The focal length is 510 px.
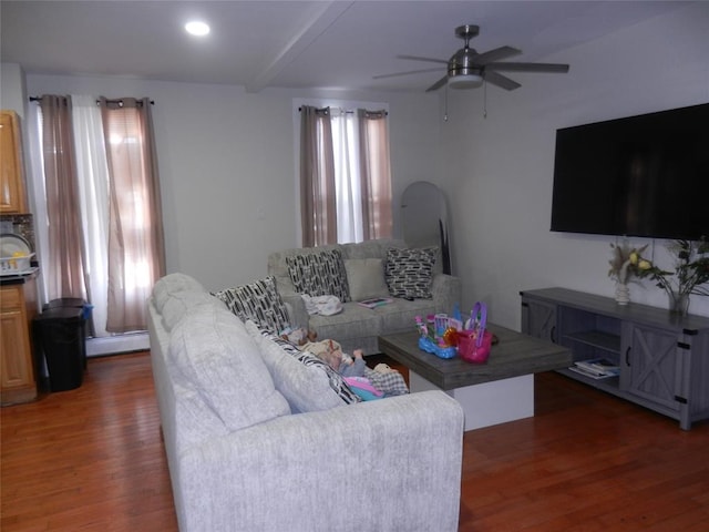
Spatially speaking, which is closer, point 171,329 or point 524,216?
point 171,329

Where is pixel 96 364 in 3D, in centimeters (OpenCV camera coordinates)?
(-231, 88, 452)

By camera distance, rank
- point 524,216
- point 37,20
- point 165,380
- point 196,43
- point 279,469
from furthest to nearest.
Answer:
1. point 524,216
2. point 196,43
3. point 37,20
4. point 165,380
5. point 279,469

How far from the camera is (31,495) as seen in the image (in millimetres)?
2473

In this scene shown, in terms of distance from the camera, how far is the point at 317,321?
3.96 metres

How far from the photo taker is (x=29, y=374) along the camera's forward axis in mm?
3643

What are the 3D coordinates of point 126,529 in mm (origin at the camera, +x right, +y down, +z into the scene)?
(-991, 1145, 2199)

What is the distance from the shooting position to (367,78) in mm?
4797

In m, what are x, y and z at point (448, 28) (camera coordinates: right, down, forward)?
(0.64, -1.61, 3.43)

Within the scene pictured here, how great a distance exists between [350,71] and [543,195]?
6.68 ft

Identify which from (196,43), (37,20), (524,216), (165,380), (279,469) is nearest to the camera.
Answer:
(279,469)

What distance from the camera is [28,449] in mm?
2953

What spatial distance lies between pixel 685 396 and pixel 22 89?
524 cm

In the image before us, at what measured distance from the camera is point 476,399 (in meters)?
3.04

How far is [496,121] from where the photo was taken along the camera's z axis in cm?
491

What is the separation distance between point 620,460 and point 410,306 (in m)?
1.96

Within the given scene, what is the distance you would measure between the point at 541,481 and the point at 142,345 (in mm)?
3812

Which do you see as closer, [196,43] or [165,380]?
[165,380]

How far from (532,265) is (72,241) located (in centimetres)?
411

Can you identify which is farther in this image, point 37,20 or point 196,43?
point 196,43

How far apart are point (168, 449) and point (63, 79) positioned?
150 inches

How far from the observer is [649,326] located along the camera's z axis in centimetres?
309

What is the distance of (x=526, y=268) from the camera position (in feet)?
15.4
